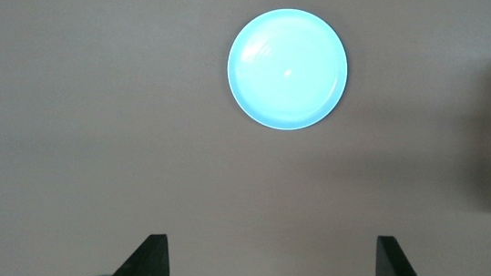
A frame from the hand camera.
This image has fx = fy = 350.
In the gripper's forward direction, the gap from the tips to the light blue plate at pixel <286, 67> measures 404 mm.
